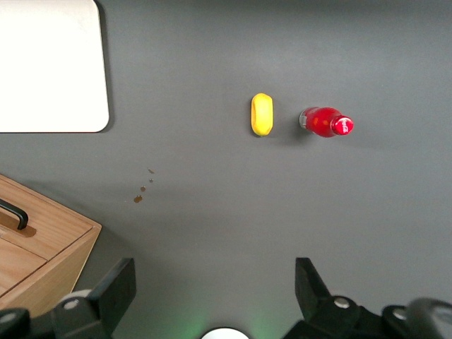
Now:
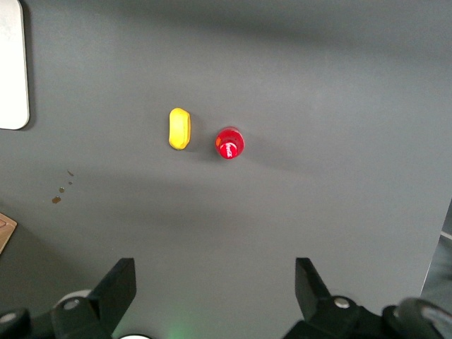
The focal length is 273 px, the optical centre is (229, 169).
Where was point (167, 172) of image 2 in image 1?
[248, 160]
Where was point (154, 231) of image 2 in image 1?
[238, 221]
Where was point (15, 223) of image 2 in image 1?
[100, 225]
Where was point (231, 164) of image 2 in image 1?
[315, 147]
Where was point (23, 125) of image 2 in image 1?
[104, 127]
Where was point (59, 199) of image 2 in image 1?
[141, 198]
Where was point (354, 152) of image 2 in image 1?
[440, 121]
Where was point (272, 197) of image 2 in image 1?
[356, 176]
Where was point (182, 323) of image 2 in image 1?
[269, 312]
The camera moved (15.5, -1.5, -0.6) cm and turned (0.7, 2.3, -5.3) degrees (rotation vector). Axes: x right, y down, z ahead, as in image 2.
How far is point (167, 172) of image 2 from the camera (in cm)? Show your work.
Same point in image 1: (248, 160)
Lens distortion: small
With the camera's turn undone = (248, 160) rotated by (-0.7, -2.3, 5.3) degrees = (238, 165)
Disparity in x = 238 - 167 = 71 px
Pixels from centre = 238 - 229 = 9 px
Depth = (focal length × move right - pixels from centre × move ahead) / disparity = (273 × 15.5 - 9 × (-0.6)) / 71 = (4231.5 - (-5.4)) / 71 = 4236.9 / 71 = 59.7 cm
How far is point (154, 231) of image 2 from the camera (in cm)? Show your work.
Same point in image 1: (238, 221)
Lens distortion: small
With the camera's turn undone = (238, 221) rotated by (-0.7, -2.3, 5.3) degrees = (222, 225)
Disparity in x = 222 - 154 = 68 px
Pixels from centre = 222 - 229 = -7 px
Depth = (focal length × move right - pixels from centre × move ahead) / disparity = (273 × 15.5 - (-7) × (-0.6)) / 68 = (4231.5 - 4.2) / 68 = 4227.3 / 68 = 62.2 cm
